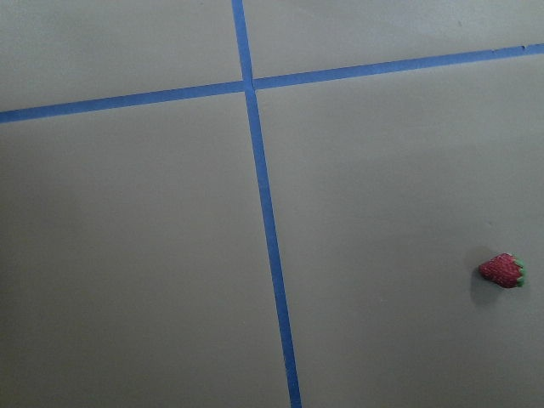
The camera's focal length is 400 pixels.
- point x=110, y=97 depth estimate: 0.352 m
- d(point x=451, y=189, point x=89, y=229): 0.333 m
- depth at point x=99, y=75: 0.352 m
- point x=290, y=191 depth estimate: 0.362 m
